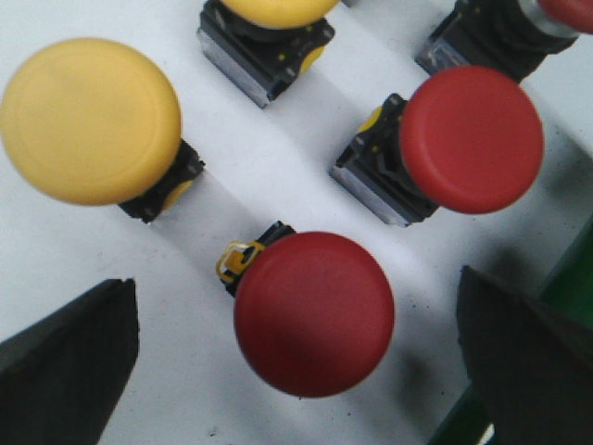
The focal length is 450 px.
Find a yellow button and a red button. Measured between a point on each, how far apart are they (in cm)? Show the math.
Yellow button: at (91, 115), depth ≈ 9.9 cm
Red button: at (316, 310), depth ≈ 10.4 cm
Gap across the image ≈ 6.5 cm
Depth gap = 10.4 − 9.9 = 0.5 cm
Total distance = √(gap across the image² + depth gap²) = √(6.5² + 0.5²) = 6.5 cm
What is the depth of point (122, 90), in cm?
10.1
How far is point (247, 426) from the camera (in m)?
0.17
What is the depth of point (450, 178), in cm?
11.2
